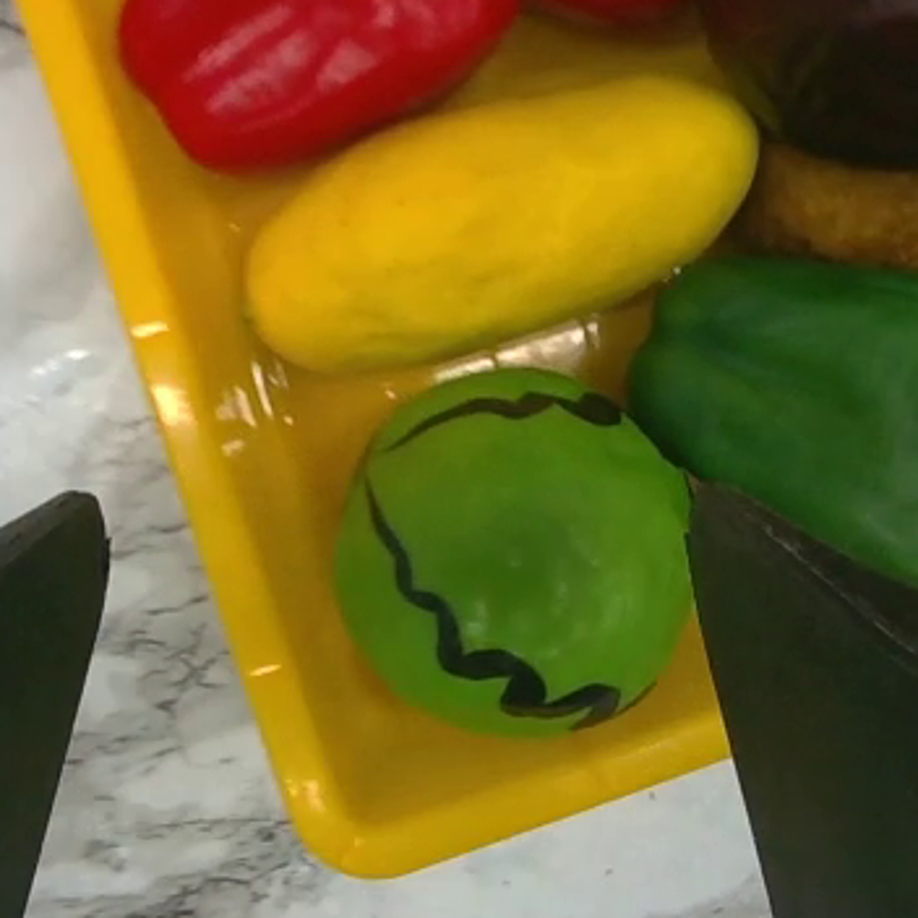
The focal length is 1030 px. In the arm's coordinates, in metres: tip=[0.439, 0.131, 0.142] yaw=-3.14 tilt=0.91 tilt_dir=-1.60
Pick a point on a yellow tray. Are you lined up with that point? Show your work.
Yellow tray: pixel (173, 400)
Spot straight below the gripper: (391, 487)
Error right in the image: about -0.045 m
Error up in the image: about 0.017 m
Image right, in the arm's axes = (cos(yaw), sin(yaw)) = (cos(-3.14), sin(-3.14)) = (-1.000, -0.002)
Image up, in the arm's axes = (-sin(yaw), cos(yaw)) = (0.002, -1.000)
Move = error right * image right + error up * image up = -0.045 * (-1.000, -0.002) + 0.017 * (0.002, -1.000) = (0.045, -0.017) m
New position = tip + move = (0.439, 0.131) + (0.045, -0.017) = (0.484, 0.114) m
Distance to move = sqrt(0.045^2 + (-0.017)^2) = 0.048 m
Lined up (within 0.02 m)? 0.048 >= 0.02, so no
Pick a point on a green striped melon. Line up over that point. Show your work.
Green striped melon: pixel (512, 543)
Spot straight below the gripper: (391, 487)
Error right in the image: about 0.023 m
Error up in the image: about -0.011 m
Image right, in the arm's axes = (cos(yaw), sin(yaw)) = (cos(-3.14), sin(-3.14)) = (-1.000, -0.002)
Image up, in the arm's axes = (-sin(yaw), cos(yaw)) = (0.002, -1.000)
Move = error right * image right + error up * image up = 0.023 * (-1.000, -0.002) + (-0.011) * (0.002, -1.000) = (-0.023, 0.011) m
New position = tip + move = (0.439, 0.131) + (-0.023, 0.011) = (0.416, 0.142) m
Distance to move = sqrt((-0.023)^2 + 0.011^2) = 0.025 m
Lined up before moving (within 0.02 m)? 0.025 >= 0.02, so no
